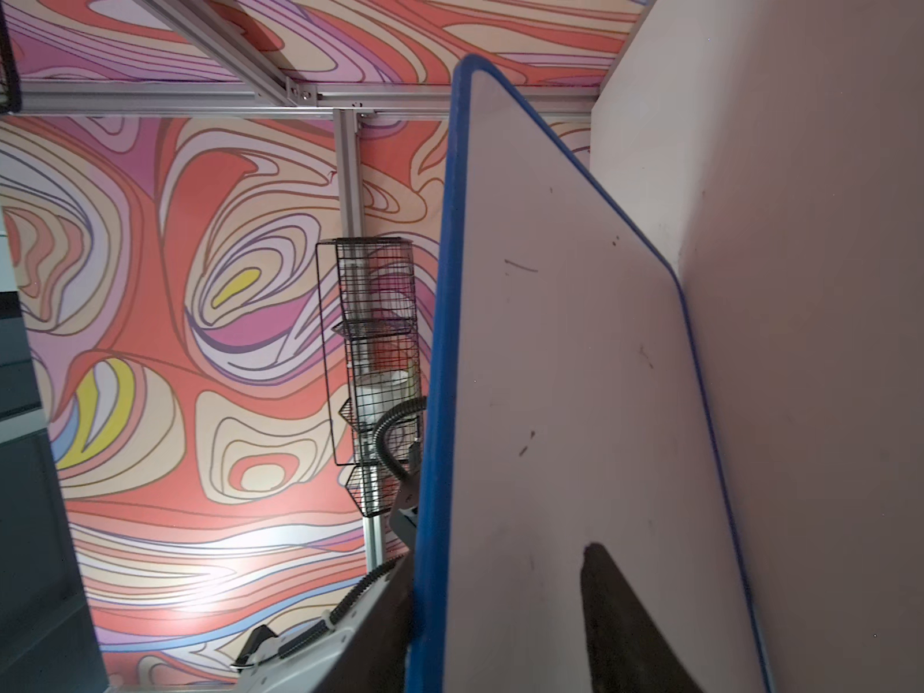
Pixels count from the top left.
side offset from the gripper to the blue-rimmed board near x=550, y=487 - right by 10 mm
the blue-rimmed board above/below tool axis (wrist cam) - up by 6 mm
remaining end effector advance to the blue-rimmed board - 19 mm
